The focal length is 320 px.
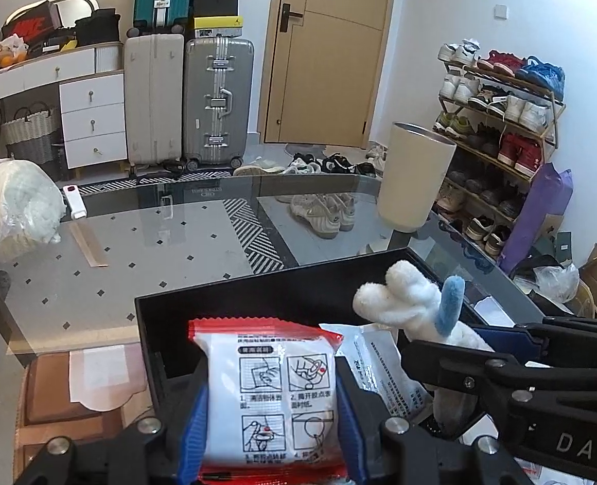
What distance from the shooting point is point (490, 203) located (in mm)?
1337

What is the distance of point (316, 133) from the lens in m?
2.351

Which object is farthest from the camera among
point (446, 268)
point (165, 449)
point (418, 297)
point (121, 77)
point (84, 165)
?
point (84, 165)

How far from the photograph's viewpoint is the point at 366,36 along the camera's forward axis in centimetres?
199.0

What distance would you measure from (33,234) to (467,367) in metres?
0.371

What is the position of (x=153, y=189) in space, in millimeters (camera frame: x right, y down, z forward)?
(-200, -80, 407)

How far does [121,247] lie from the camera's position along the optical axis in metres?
0.290

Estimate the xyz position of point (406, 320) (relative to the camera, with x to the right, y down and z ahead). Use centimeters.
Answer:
(4.7, 3.3, 12.8)

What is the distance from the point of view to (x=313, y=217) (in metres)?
0.398

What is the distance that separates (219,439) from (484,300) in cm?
31.6

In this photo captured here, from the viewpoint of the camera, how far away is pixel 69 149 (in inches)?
50.47

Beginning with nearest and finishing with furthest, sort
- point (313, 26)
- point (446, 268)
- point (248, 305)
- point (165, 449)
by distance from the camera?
1. point (165, 449)
2. point (248, 305)
3. point (446, 268)
4. point (313, 26)

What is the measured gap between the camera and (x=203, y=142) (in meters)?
1.562

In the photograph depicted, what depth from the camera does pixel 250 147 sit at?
208.4cm

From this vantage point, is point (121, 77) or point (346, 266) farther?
point (121, 77)

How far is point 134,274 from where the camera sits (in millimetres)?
257

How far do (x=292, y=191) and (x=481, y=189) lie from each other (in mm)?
1333

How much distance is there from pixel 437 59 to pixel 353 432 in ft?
7.661

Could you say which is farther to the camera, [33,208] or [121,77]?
[121,77]

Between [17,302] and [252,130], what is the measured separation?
2.133 meters

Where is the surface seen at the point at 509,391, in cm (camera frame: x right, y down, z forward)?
(7.0, 4.5, 7.7)

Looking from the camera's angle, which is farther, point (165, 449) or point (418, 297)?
point (418, 297)

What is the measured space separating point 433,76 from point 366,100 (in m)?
0.620
